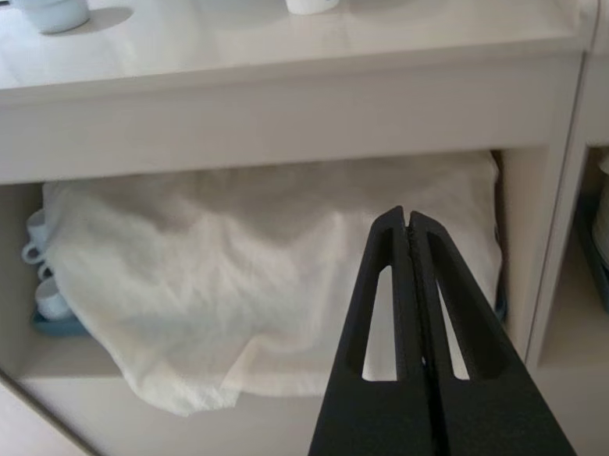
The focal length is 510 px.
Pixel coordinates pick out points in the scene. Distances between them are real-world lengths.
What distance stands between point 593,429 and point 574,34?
28.30 inches

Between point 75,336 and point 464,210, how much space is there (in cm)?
69.5

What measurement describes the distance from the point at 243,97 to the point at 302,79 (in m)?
0.056

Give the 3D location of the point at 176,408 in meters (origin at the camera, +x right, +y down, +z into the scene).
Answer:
(-0.207, 0.296, 0.849)

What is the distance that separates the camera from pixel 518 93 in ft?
1.381

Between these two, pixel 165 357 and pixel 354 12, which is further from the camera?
pixel 165 357

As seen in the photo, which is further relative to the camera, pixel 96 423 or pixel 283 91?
pixel 96 423

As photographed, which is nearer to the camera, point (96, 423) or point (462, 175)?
point (462, 175)

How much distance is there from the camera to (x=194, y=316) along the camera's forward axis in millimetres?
828

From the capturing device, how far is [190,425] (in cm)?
94.9

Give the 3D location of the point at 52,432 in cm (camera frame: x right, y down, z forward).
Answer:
(-46.4, 38.1, 98.6)

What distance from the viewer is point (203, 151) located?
511mm

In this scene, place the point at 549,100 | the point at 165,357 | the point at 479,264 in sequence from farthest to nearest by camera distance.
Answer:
the point at 165,357, the point at 479,264, the point at 549,100

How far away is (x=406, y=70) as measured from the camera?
419 millimetres

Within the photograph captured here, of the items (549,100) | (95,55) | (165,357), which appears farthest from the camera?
(165,357)

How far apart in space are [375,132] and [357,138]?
1.8 cm

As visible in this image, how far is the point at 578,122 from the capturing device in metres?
0.433

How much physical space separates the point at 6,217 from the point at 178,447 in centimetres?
52.3

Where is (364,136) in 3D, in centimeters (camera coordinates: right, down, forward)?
(5.6, -8.5, 47.3)

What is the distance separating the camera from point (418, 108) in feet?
1.459

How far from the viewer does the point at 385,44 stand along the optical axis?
42.2 cm

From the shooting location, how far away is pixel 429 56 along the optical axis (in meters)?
0.408

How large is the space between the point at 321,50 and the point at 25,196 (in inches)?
28.24
